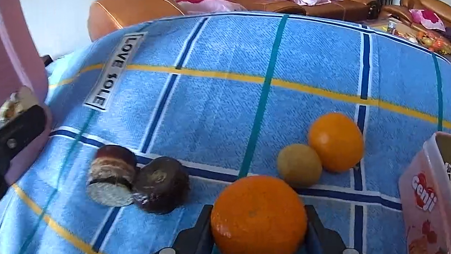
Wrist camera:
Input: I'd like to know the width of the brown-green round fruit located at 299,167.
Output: About 2.7 centimeters
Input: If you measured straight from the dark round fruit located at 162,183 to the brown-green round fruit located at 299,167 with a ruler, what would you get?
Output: About 7.9 centimeters
